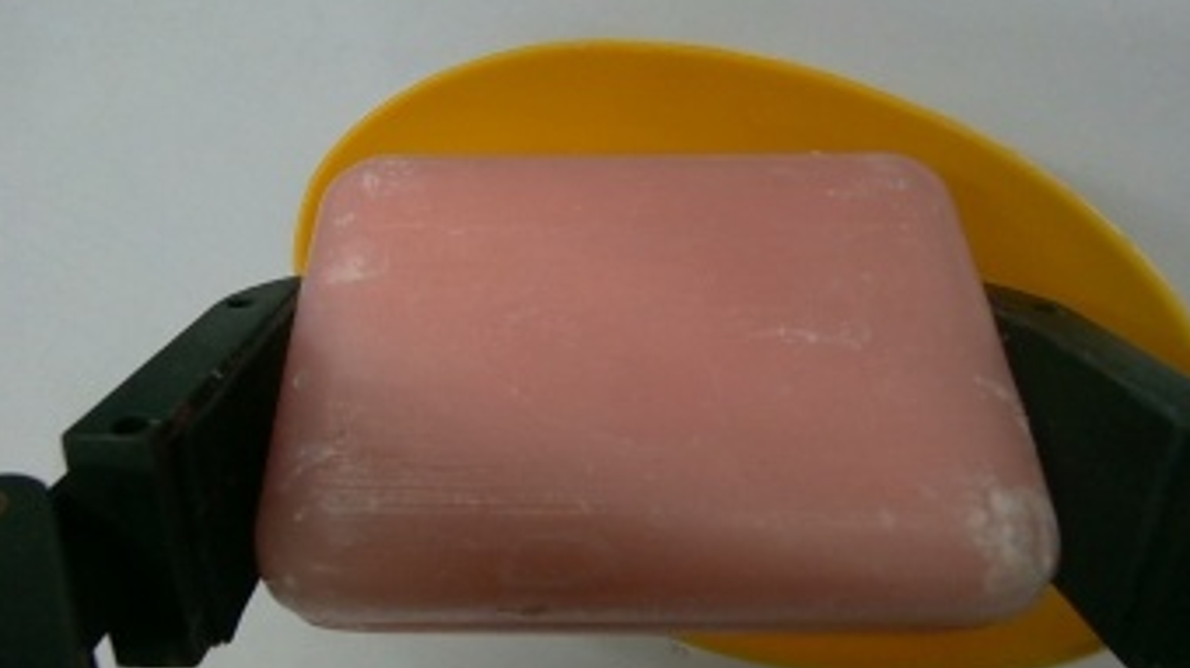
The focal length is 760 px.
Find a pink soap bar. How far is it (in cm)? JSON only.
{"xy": [652, 417], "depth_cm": 7.0}
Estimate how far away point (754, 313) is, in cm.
7.5
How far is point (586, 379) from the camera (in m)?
0.072
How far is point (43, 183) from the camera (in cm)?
23.1
